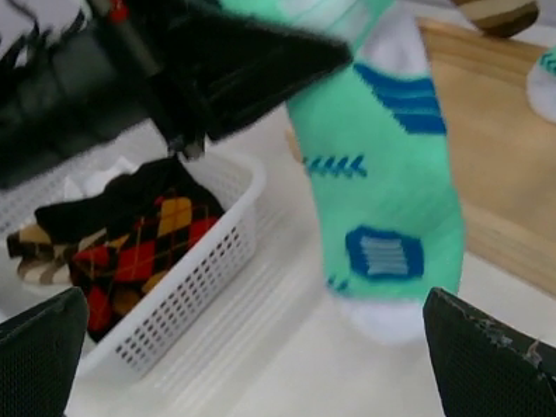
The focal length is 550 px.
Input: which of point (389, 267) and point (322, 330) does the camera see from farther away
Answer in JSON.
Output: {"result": "point (322, 330)"}
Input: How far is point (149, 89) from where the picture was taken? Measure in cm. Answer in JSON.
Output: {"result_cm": 25.3}
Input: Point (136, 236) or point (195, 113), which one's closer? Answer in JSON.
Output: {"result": "point (195, 113)"}
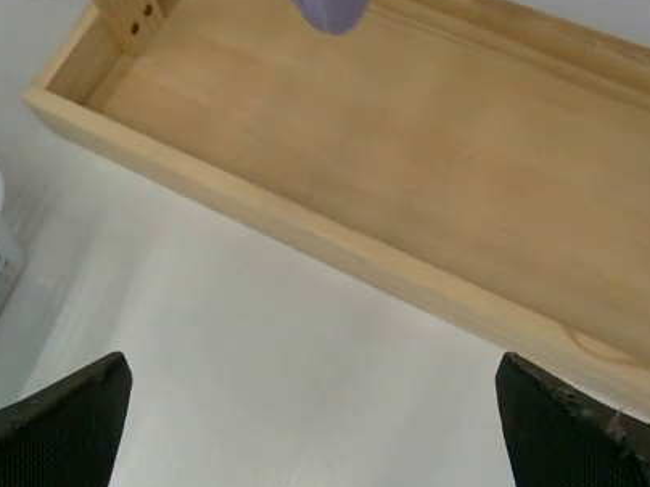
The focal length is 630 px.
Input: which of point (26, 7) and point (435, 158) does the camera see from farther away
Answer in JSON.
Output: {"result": "point (26, 7)"}
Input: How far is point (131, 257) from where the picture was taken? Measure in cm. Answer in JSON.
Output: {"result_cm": 49.4}
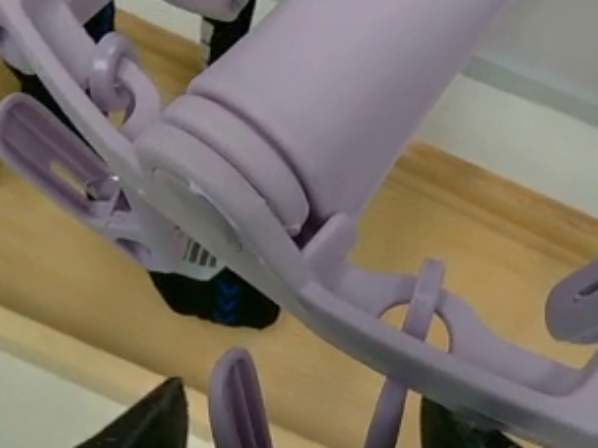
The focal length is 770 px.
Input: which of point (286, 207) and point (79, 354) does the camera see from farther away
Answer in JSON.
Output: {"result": "point (79, 354)"}
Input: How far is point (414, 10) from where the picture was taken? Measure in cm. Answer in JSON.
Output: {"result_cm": 12.2}
